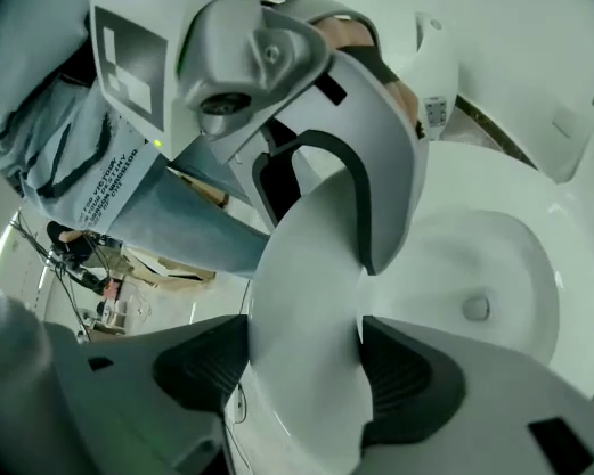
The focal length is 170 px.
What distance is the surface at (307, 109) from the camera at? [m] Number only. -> 0.076
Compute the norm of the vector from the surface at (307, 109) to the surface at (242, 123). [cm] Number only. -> 4.4
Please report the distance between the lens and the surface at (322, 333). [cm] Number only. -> 6.2
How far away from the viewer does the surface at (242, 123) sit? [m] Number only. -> 0.095
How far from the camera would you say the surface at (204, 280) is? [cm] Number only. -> 120.0
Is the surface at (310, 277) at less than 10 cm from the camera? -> Yep
